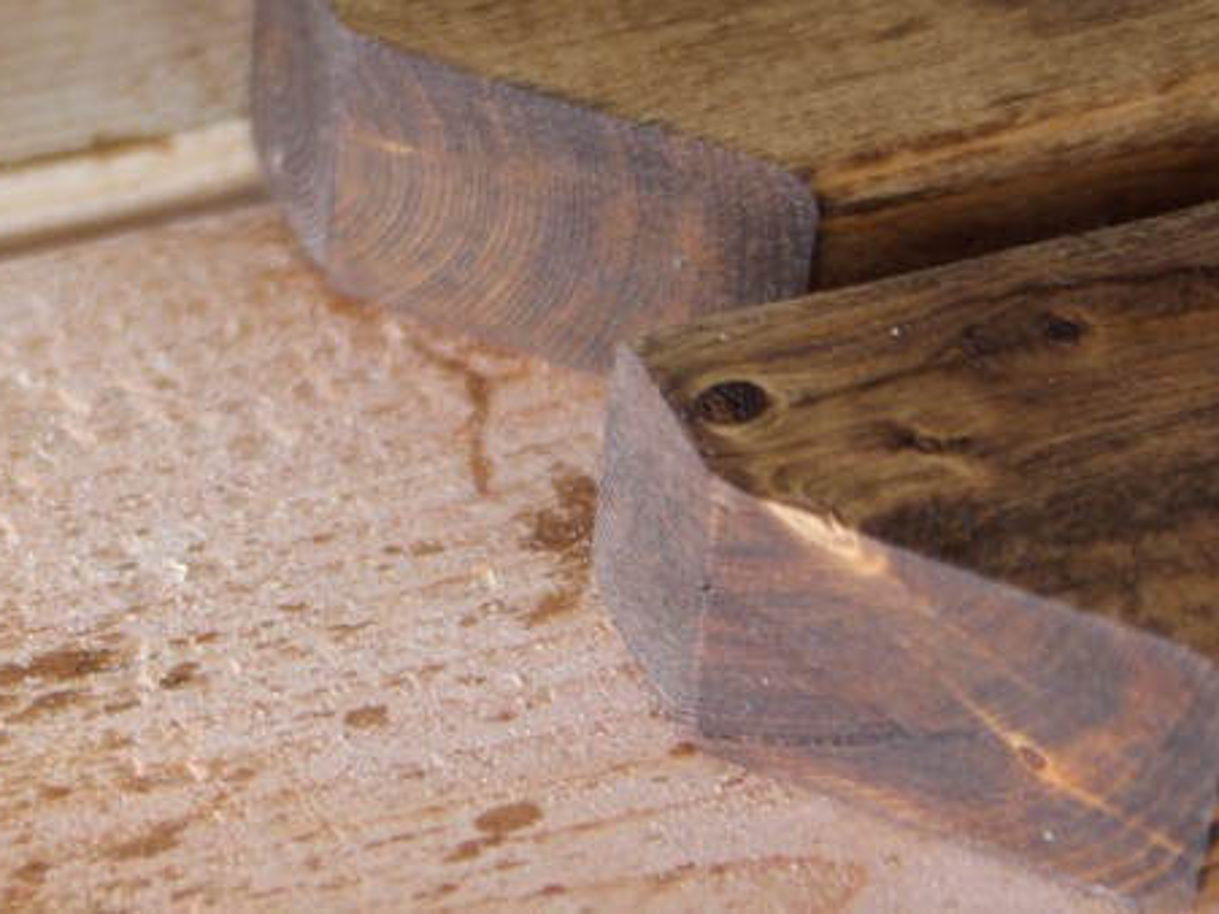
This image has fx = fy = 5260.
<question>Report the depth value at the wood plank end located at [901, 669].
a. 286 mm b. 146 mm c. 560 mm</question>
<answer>c. 560 mm</answer>
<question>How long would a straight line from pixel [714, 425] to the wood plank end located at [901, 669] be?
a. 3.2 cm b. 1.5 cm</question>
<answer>a. 3.2 cm</answer>
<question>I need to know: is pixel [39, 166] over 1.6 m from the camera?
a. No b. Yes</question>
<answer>a. No</answer>
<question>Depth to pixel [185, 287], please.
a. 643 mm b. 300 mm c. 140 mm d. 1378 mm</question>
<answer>a. 643 mm</answer>
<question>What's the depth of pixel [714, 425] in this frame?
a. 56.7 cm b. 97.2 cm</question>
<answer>a. 56.7 cm</answer>
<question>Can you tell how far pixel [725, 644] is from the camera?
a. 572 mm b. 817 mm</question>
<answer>a. 572 mm</answer>
